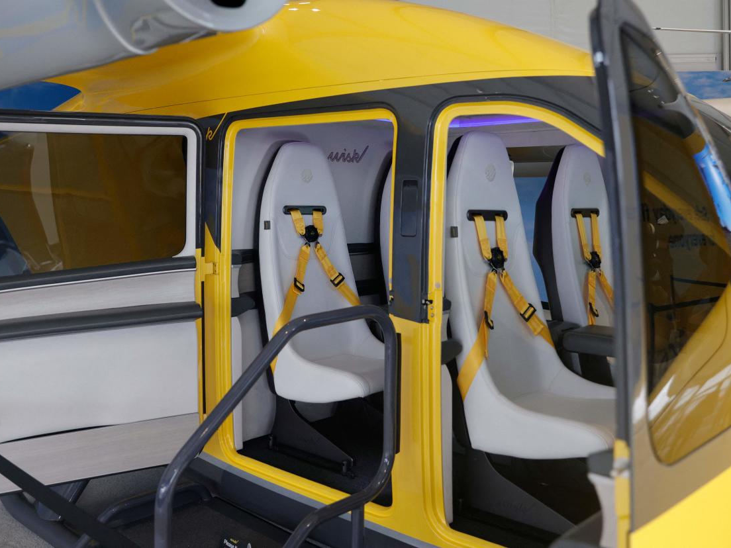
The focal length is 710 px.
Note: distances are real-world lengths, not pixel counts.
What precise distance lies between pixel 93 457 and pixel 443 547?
1.26 m

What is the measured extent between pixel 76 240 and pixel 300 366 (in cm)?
103

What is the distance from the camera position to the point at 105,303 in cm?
250

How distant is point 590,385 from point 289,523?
1240mm

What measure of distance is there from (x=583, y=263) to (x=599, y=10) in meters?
2.55

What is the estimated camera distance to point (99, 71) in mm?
3000

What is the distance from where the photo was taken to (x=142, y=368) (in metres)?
2.58

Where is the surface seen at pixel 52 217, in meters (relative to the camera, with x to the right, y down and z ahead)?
(-1.25, -0.23, 2.82)

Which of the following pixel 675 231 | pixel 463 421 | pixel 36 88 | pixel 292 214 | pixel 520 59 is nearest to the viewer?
pixel 675 231

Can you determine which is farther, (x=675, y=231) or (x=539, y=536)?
(x=539, y=536)

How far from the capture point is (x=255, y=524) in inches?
109

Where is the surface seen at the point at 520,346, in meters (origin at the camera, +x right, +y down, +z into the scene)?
(0.57, 0.27, 2.64)

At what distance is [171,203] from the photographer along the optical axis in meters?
3.15

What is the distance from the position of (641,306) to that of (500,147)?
5.64 ft

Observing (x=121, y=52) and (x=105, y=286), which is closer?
(x=121, y=52)

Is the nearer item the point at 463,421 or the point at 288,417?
the point at 463,421

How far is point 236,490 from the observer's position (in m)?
2.92

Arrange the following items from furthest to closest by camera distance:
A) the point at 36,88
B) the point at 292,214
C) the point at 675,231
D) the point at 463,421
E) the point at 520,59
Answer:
the point at 36,88 → the point at 292,214 → the point at 463,421 → the point at 520,59 → the point at 675,231

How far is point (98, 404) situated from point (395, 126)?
4.66ft

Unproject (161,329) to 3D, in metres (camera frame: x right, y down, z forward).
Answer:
(-0.75, 0.21, 2.60)

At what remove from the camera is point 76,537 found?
273 cm

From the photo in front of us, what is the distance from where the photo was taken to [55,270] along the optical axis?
2.54 m

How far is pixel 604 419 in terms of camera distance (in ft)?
7.68
